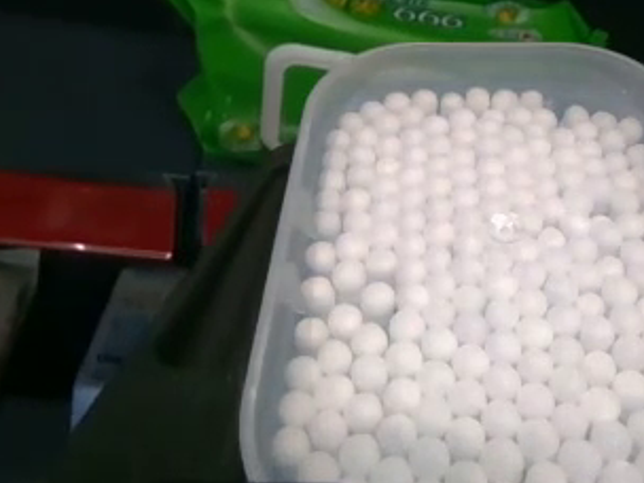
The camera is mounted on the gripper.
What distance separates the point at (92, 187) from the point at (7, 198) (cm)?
I get 4.3 cm.
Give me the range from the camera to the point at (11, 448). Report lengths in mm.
Maybe 720 mm.
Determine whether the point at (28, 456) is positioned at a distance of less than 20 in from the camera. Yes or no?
no
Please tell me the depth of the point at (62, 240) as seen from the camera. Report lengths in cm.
The camera is 40.2 cm from the point at (62, 240).
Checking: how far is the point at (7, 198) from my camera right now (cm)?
Roughly 39.4 cm.
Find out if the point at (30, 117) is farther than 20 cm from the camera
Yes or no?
yes
